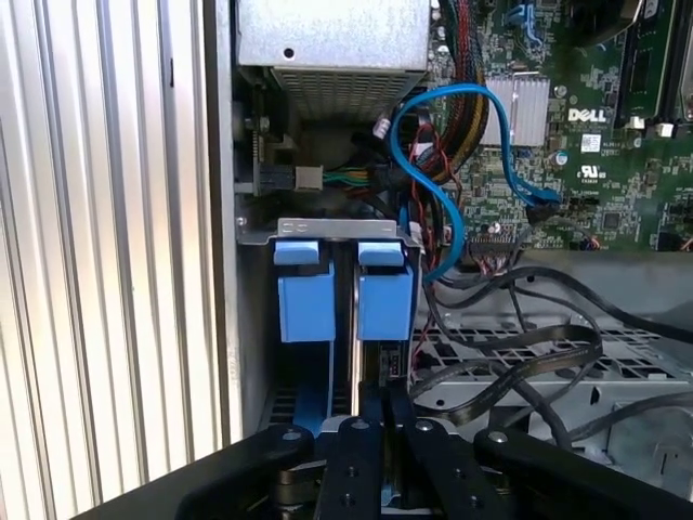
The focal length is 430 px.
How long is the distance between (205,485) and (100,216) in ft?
0.907

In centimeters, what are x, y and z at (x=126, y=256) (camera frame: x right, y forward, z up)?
(-16.0, 31.1, 0.7)

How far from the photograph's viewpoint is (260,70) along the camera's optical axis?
0.144 metres

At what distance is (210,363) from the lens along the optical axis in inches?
12.96

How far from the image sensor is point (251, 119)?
0.543ft

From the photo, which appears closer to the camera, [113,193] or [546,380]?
[546,380]

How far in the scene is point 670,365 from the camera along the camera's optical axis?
10.33 inches

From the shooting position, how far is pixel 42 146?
292 mm

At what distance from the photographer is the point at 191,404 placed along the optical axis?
0.336 meters

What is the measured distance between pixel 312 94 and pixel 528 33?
0.165m

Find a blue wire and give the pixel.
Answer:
[432,187]

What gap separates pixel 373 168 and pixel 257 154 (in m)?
0.092

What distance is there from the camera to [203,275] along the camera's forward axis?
316 mm

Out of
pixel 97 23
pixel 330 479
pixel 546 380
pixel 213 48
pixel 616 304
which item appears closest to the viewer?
pixel 330 479

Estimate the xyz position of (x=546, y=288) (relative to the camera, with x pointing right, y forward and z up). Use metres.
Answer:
(0.153, 0.325, -0.017)

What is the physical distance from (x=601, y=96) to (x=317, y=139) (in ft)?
0.633

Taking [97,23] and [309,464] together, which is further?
[97,23]

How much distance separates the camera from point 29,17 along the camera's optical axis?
0.276 m

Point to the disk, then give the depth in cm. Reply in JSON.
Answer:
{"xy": [304, 307], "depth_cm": 16.6}
